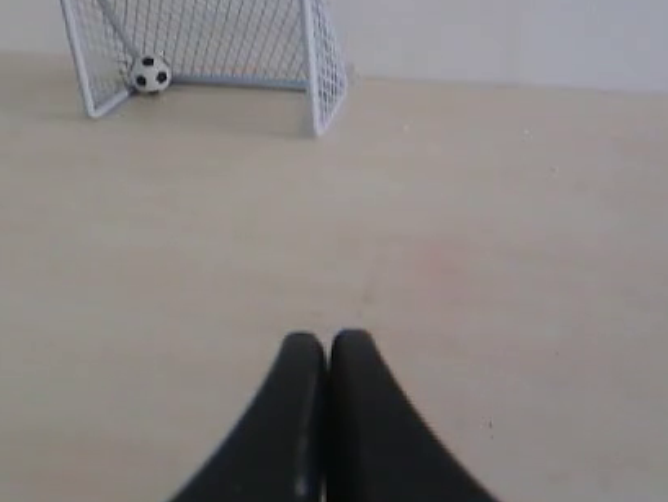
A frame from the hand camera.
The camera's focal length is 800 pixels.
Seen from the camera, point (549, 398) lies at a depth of 38.2 cm.
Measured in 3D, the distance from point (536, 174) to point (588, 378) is 19.5 cm.
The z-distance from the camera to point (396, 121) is 62.8 cm.
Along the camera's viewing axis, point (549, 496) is 33.9 cm out.
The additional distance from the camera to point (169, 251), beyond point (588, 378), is 10.7 cm.
